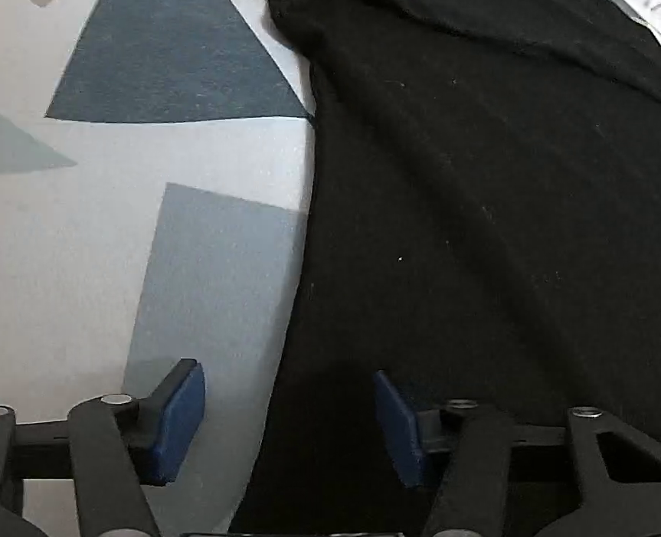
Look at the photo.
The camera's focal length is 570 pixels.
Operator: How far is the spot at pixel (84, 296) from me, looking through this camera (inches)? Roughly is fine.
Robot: 6 in
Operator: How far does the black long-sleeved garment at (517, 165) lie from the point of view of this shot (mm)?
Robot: 249 mm
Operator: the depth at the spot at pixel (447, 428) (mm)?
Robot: 105 mm
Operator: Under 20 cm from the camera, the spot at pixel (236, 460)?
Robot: Yes
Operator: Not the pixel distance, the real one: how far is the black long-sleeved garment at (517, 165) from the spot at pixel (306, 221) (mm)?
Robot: 112 mm
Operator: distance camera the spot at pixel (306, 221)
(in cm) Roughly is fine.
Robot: 20 cm
